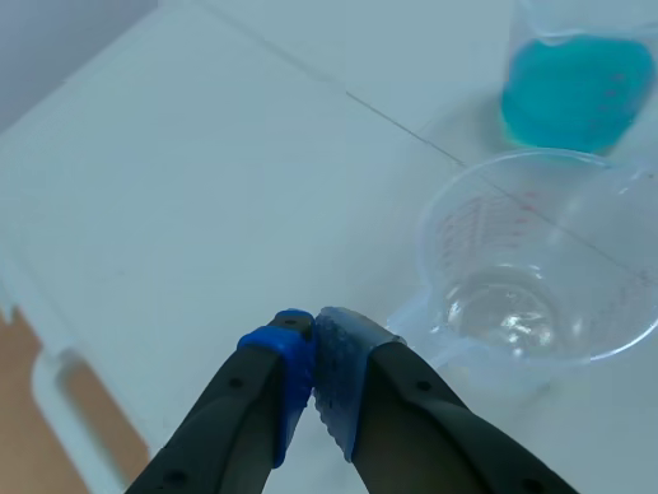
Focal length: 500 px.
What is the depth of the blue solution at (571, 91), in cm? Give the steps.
True span ≈ 7.3 cm
Endpoints: (507, 84), (645, 100)
Span in pixels = √((645 − 507)² + (100 − 84)²) = 139 px
Distance from the camera = focal length × true span / span in pixels = 500 × 7.3 / 139 = 26.3 cm
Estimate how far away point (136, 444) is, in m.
0.287
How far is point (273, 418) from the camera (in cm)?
10.0
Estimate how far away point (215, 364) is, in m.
0.293
